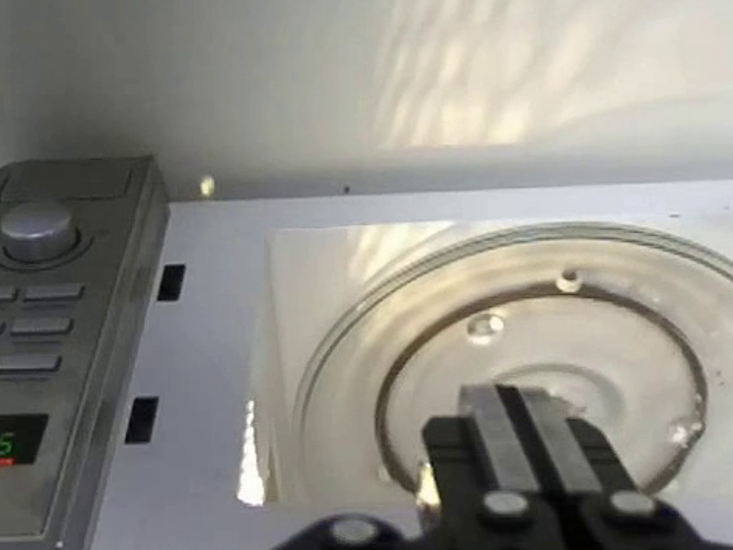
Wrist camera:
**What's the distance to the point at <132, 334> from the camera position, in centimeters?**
Estimated at 43.6 cm.

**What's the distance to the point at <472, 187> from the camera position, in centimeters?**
The camera is 54.8 cm from the point at <472, 187>.

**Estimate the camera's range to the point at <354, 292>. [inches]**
I'd estimate 20.9 in.

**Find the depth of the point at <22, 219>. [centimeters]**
Around 44.8 cm.

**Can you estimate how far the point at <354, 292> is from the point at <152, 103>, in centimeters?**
About 13.6 cm.

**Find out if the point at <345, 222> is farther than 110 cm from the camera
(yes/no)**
No.

